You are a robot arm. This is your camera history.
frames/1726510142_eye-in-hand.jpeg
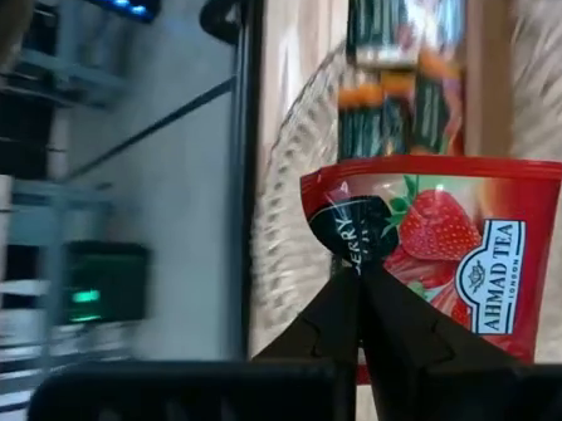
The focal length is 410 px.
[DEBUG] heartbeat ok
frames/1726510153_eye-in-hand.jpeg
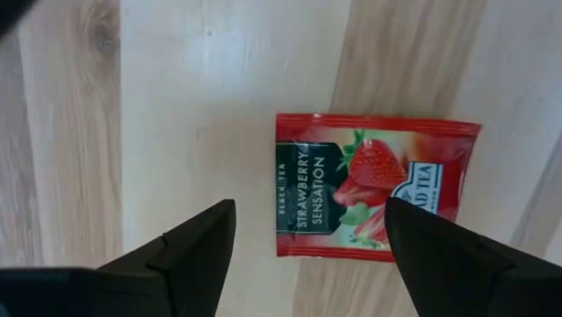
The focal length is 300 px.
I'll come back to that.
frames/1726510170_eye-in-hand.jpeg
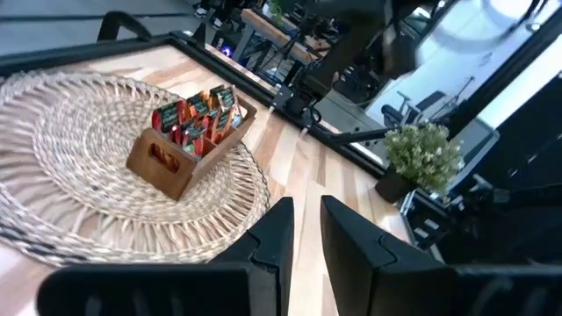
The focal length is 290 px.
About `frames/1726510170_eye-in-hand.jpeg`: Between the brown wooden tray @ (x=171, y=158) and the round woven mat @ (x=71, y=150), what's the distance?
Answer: That's roughly 0.4 feet.
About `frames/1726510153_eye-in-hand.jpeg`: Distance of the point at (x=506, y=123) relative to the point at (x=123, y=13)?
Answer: Roughly 0.5 feet in a straight line.
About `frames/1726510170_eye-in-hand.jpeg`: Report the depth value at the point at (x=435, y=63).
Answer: Roughly 12.6 feet from the viewpoint.
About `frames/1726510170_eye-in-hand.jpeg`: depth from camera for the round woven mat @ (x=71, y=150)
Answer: Estimated at 1.1 feet.
